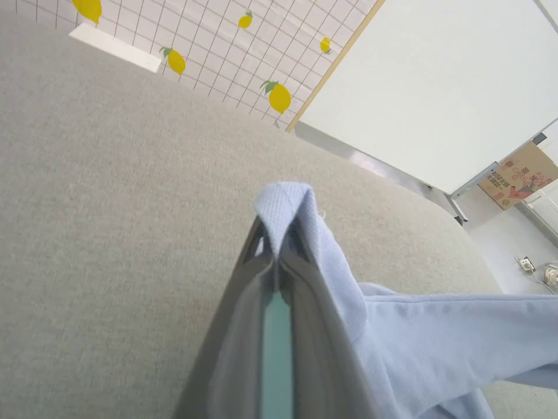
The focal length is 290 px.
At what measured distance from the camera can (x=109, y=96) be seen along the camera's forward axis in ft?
0.979

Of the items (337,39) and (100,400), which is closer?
(100,400)

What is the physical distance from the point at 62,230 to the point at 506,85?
1589mm

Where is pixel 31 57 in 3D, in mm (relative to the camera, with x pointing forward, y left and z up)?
(273, 264, 162)

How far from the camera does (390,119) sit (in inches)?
49.83

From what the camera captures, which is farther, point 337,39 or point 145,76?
point 337,39

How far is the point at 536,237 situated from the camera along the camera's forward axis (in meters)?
2.397

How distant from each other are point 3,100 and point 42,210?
0.123 meters

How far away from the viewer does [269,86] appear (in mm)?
914

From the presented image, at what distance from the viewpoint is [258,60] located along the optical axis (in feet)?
2.779

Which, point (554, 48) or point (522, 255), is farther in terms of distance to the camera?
point (522, 255)

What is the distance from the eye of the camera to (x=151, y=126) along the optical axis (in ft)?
0.997

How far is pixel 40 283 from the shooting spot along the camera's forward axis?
17.2 centimetres

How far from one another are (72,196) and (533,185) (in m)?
2.963

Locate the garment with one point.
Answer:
(295, 204)

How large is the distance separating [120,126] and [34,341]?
205mm

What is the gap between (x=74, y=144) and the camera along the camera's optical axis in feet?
0.781

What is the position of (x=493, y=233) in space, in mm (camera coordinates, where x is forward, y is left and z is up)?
(1903, -1407, -158)
